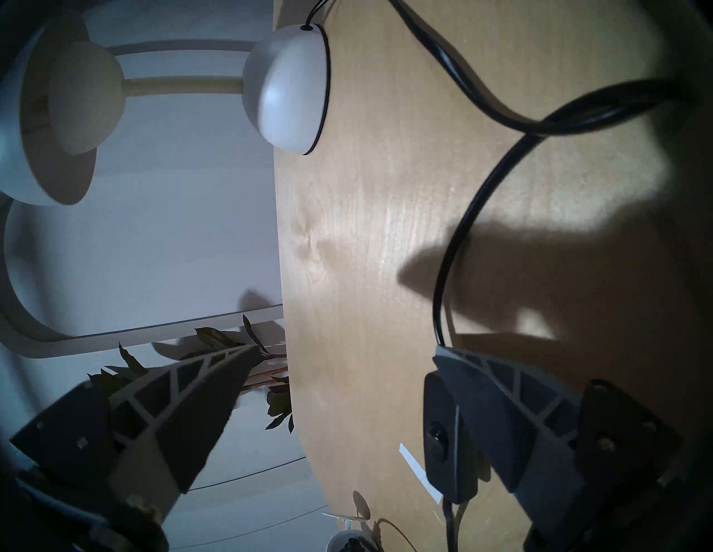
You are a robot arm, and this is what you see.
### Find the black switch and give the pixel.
(x=443, y=436)

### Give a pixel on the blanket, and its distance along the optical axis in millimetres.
can't see any blanket

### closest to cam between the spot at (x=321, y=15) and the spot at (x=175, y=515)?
spot at (x=321, y=15)

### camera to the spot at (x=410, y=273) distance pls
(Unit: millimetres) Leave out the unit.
148

